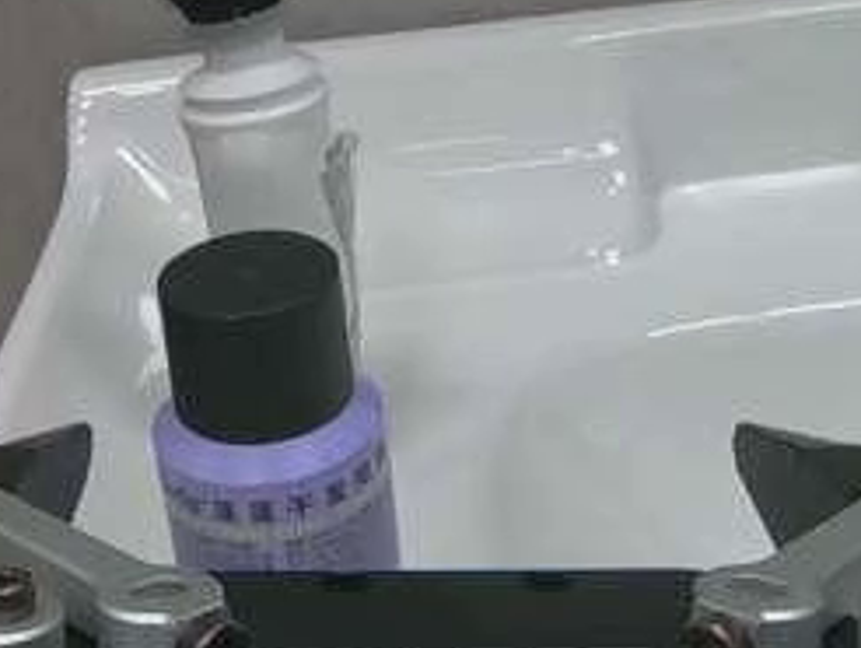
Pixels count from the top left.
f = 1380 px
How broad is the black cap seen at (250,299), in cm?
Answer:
3.2 centimetres
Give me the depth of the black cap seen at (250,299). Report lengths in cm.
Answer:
24.1 centimetres
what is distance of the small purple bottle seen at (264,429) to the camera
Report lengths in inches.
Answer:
9.6 inches
